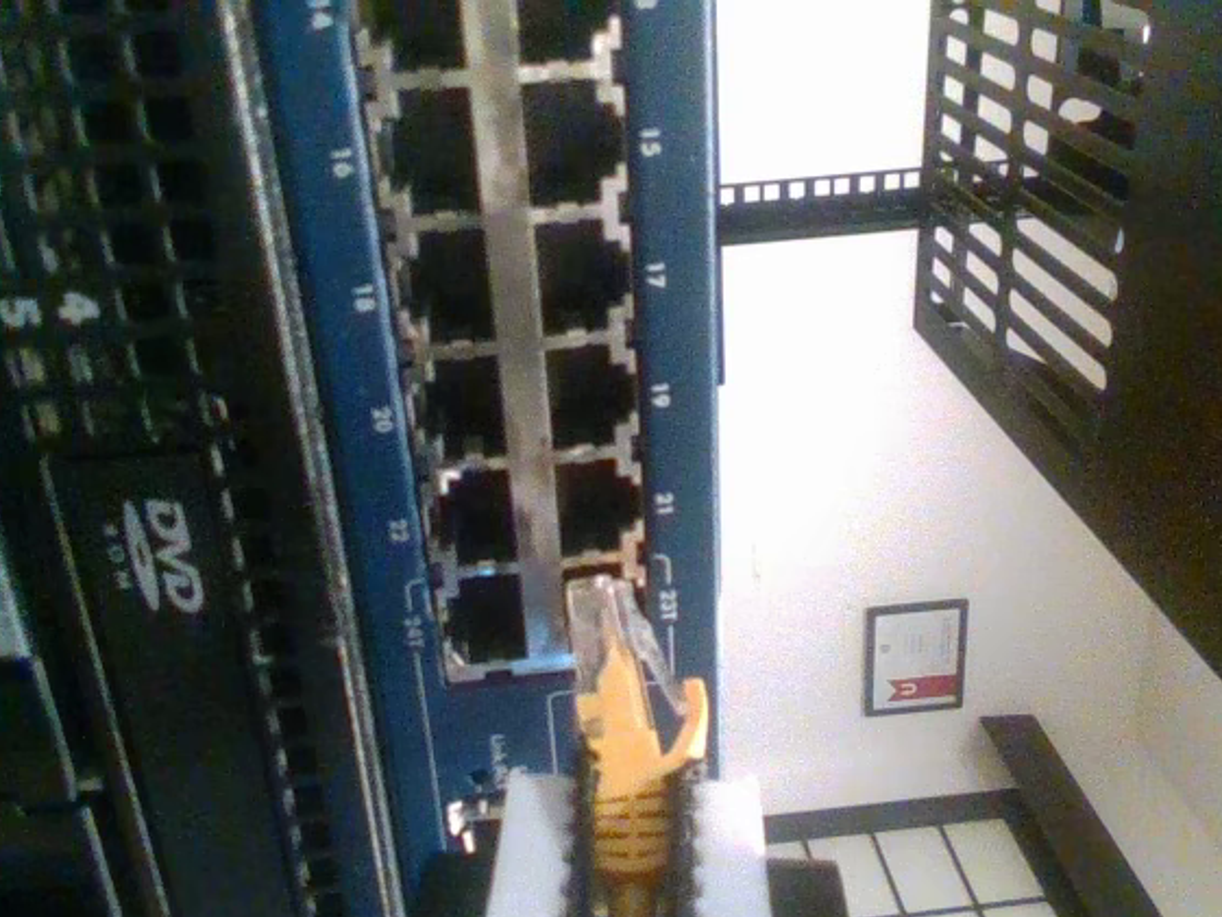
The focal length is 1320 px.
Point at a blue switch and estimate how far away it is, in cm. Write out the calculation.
Position in the image: (676, 329)
Opposite edges: (332, 449), (716, 396)
Apparent size = √((716 − 332)² + (449 − 396)²) = 388 px
True size ≈ 4.3 cm
Depth = focal length × true size / apparent size = 1320 × 4.3 / 388 = 14.6 cm
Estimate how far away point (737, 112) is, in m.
2.650
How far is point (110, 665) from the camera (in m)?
0.144
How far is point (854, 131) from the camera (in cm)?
271.1
